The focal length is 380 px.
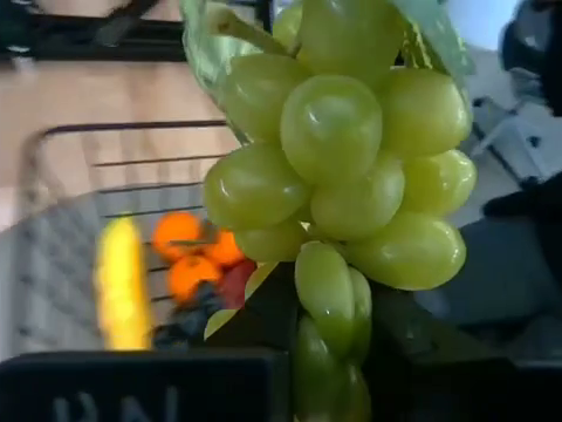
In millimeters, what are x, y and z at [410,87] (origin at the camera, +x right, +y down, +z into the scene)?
(29, -27, 84)

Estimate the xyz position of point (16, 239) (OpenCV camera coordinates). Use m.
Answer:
(-0.214, 0.023, 0.307)

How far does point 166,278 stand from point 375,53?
0.270 meters

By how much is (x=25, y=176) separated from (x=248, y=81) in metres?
0.337

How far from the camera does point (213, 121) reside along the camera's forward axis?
1.470 ft

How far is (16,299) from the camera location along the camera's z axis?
281 millimetres

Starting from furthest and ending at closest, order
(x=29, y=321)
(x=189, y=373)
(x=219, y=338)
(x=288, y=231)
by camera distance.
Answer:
(x=29, y=321) > (x=288, y=231) > (x=219, y=338) > (x=189, y=373)

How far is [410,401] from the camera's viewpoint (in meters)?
0.056

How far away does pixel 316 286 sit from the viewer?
0.076m

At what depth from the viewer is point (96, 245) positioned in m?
0.322

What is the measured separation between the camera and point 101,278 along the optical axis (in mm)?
282

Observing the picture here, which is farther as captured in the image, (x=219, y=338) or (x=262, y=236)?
(x=262, y=236)

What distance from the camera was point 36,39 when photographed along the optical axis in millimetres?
421

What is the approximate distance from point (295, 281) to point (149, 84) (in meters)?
0.436

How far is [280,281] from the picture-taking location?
0.088 metres

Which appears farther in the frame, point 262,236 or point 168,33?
point 168,33

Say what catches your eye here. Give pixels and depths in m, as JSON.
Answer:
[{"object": "basket", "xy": [61, 235], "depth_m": 0.319}]

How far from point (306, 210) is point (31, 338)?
0.895 feet
